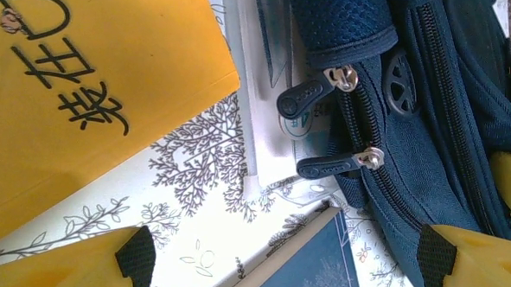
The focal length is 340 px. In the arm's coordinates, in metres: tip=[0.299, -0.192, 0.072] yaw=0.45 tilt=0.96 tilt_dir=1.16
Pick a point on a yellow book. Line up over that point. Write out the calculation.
Yellow book: pixel (86, 41)
Going straight down, the gripper lands at: (179, 218)
Offset right in the image: about -0.041 m
Offset up in the image: about 0.058 m
Image right, in the arm's axes = (cos(yaw), sin(yaw)) = (cos(0.45), sin(0.45)) = (0.900, 0.435)
Image up, in the arm's axes = (-sin(yaw), cos(yaw)) = (-0.435, 0.900)
Move = offset right * image right + offset up * image up = -0.041 * (0.900, 0.435) + 0.058 * (-0.435, 0.900) = (-0.062, 0.034) m
New position = tip + move = (0.299, -0.192) + (-0.062, 0.034) = (0.237, -0.158) m
Length of the move = sqrt((-0.062)^2 + 0.034^2) = 0.071 m
Already lined up (within 0.02 m)? 0.071 >= 0.02, so no
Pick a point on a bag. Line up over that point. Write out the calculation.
Bag: pixel (432, 66)
Going straight down, the gripper lands at: (179, 218)
Offset right in the image: about 0.081 m
Offset up in the image: about 0.062 m
Image right, in the arm's axes = (cos(yaw), sin(yaw)) = (cos(0.45), sin(0.45)) = (0.900, 0.435)
Image up, in the arm's axes = (-sin(yaw), cos(yaw)) = (-0.435, 0.900)
Move = offset right * image right + offset up * image up = 0.081 * (0.900, 0.435) + 0.062 * (-0.435, 0.900) = (0.046, 0.091) m
New position = tip + move = (0.299, -0.192) + (0.046, 0.091) = (0.345, -0.101) m
Length of the move = sqrt(0.046^2 + 0.091^2) = 0.102 m
Already lined up (within 0.02 m)? 0.102 >= 0.02, so no
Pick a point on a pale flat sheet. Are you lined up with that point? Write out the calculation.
Pale flat sheet: pixel (251, 75)
Going straight down, the gripper lands at: (179, 218)
Offset right in the image: about 0.033 m
Offset up in the image: about 0.062 m
Image right, in the arm's axes = (cos(yaw), sin(yaw)) = (cos(0.45), sin(0.45)) = (0.900, 0.435)
Image up, in the arm's axes = (-sin(yaw), cos(yaw)) = (-0.435, 0.900)
Move = offset right * image right + offset up * image up = 0.033 * (0.900, 0.435) + 0.062 * (-0.435, 0.900) = (0.003, 0.070) m
New position = tip + move = (0.299, -0.192) + (0.003, 0.070) = (0.302, -0.122) m
Length of the move = sqrt(0.003^2 + 0.070^2) = 0.070 m
Lined up (within 0.02 m)? 0.070 >= 0.02, so no
